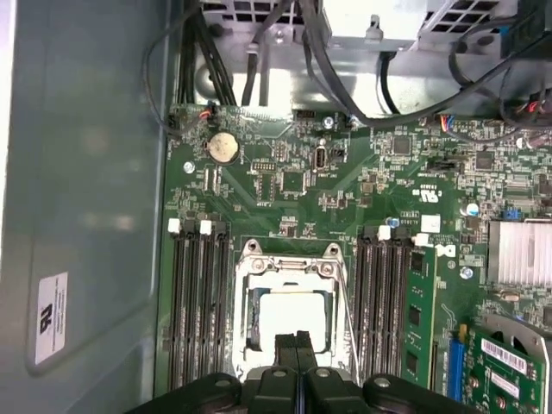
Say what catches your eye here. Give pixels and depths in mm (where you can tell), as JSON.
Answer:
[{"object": "cpu cover", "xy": [247, 297], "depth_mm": 228}, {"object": "wire lever", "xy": [349, 328]}]

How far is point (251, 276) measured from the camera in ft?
0.747

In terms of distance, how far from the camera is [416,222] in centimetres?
23.5

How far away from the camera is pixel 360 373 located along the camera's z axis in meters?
0.232

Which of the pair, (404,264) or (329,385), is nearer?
(329,385)

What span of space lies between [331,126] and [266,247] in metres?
0.094

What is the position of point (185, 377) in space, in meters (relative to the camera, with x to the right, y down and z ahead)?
(-0.061, 0.113, 0.231)

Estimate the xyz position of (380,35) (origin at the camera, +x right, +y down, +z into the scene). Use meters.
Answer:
(0.049, -0.080, 0.156)

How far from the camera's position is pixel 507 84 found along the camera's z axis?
23.7 centimetres

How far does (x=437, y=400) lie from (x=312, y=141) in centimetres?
17.4

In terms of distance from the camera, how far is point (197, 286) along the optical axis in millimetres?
233

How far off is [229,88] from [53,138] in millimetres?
150

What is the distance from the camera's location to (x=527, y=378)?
171 millimetres

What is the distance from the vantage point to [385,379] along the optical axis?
0.107 metres

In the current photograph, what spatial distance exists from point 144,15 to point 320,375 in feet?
0.672

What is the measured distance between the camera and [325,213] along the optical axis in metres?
0.235

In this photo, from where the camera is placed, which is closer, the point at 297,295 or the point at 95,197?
the point at 95,197

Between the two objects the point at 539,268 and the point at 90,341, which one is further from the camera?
the point at 539,268
